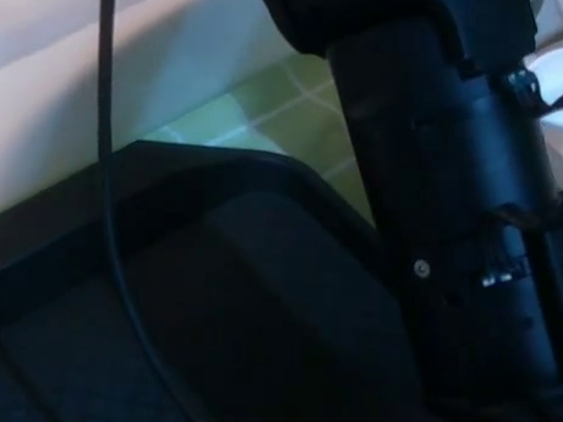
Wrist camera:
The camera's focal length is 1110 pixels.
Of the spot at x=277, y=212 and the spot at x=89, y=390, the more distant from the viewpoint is the spot at x=277, y=212.
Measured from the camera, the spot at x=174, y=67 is 0.476 m away.
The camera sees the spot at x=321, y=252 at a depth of 0.489 m.
